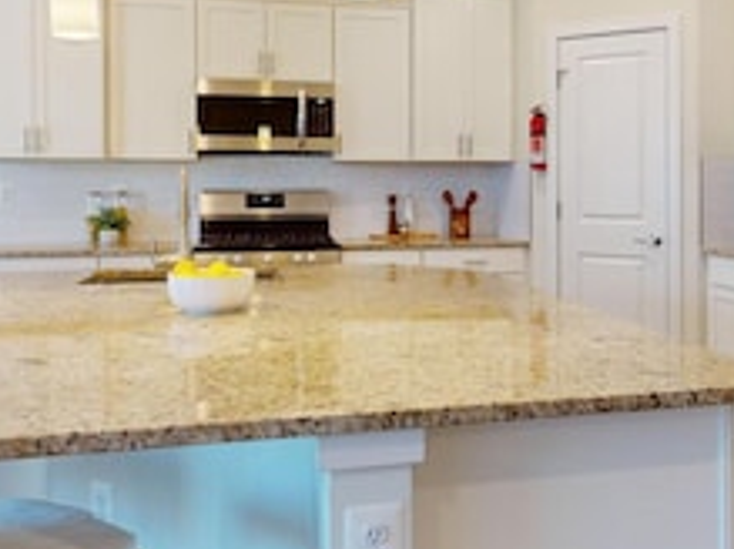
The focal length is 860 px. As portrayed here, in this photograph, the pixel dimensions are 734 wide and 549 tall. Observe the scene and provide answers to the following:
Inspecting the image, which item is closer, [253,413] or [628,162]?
[253,413]

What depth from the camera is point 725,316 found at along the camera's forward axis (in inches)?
152

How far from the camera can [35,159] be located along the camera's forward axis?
4575 mm

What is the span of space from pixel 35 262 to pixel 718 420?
3.67m

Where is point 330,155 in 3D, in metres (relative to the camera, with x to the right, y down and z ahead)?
(-0.18, -0.69, 4.87)

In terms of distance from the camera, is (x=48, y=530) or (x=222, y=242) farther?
(x=222, y=242)

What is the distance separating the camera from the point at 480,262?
4.61 meters

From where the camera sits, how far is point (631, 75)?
4164mm

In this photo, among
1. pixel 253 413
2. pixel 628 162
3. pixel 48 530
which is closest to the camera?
pixel 253 413

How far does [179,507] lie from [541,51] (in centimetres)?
318

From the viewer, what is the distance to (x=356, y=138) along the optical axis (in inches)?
187

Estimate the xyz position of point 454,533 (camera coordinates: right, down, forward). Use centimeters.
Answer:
(15, 41, 141)

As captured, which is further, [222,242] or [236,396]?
[222,242]

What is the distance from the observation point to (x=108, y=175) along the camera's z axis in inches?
192

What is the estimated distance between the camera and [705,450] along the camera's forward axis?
57.3 inches

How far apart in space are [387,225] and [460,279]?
7.36 feet

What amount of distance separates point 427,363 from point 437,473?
8.6 inches

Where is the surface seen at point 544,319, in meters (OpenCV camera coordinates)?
(0.43, 0.10, 1.99)

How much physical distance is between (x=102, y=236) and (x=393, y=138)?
5.41ft

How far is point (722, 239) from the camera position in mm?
4050

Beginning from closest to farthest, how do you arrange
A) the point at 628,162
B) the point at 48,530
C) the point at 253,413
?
the point at 253,413 < the point at 48,530 < the point at 628,162

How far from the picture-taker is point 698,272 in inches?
159

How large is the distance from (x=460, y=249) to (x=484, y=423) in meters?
3.26
